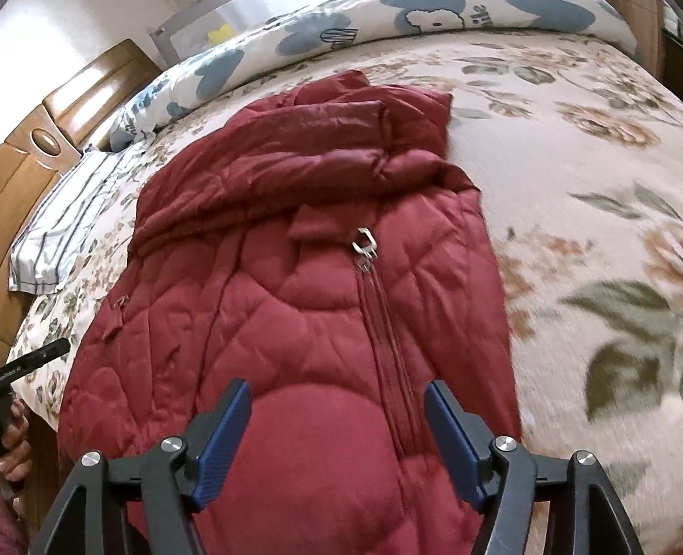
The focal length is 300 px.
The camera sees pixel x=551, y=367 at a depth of 15 cm.
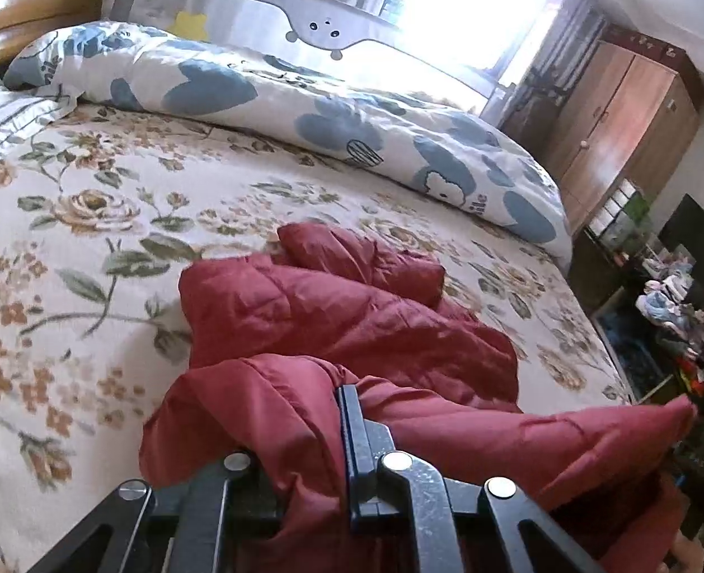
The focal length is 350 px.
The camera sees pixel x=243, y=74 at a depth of 74 cm.
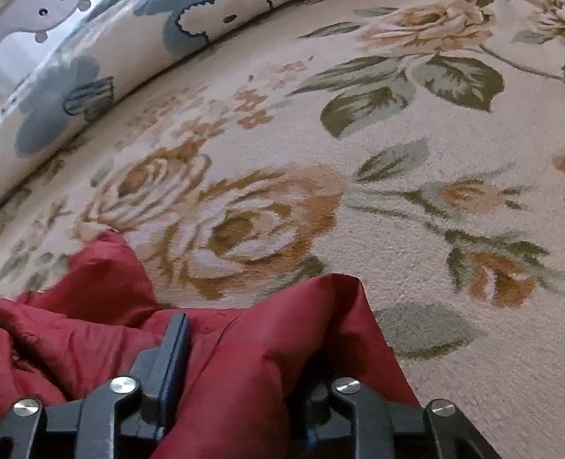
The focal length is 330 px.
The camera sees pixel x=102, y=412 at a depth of 6 cm.
